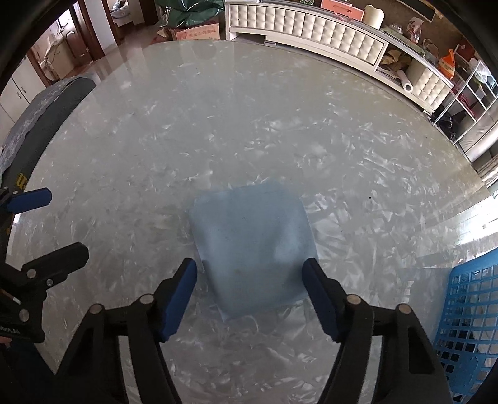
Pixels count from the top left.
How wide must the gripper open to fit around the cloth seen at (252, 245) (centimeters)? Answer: 7.2
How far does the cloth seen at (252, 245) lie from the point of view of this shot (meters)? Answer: 0.114
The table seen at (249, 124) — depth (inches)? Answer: 6.0
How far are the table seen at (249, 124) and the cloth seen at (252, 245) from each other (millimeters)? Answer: 103
